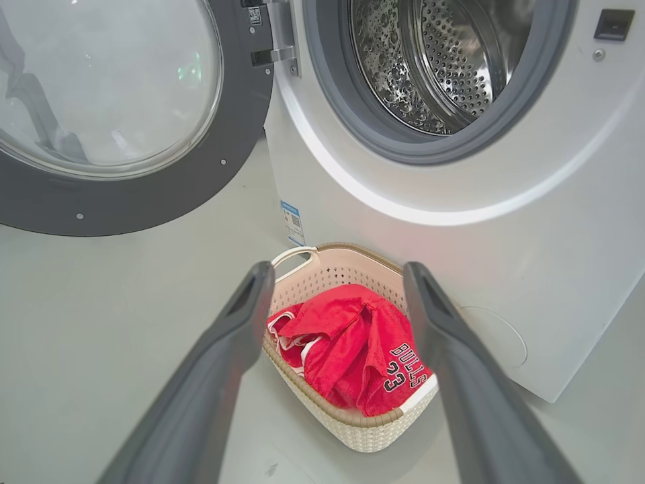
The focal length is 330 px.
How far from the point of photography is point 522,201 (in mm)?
359

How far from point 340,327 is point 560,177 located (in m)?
0.317

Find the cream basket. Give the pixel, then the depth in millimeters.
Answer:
[367,429], 355 millimeters

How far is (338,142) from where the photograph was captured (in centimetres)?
51.9

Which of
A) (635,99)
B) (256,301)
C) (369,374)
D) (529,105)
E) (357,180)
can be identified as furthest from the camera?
(357,180)

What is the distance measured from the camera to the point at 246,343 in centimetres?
8.6

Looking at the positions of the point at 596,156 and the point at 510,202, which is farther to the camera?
the point at 510,202

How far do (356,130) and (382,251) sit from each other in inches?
7.36

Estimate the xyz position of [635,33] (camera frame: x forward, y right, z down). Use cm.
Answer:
(24.9, 24.1, -16.1)

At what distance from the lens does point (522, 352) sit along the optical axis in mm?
441

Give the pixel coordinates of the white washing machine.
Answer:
[501, 221]

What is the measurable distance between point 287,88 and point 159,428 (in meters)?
0.556

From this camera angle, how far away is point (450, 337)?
81 mm

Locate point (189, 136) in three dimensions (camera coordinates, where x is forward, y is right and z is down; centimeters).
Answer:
(47.0, -18.5, -14.6)

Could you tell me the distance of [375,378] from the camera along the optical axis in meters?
0.425

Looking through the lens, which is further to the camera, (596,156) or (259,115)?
(259,115)

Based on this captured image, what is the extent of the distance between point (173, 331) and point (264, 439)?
0.294m

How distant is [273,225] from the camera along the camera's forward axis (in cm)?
90.0

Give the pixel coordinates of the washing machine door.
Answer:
(78,115)

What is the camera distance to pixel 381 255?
0.532 meters
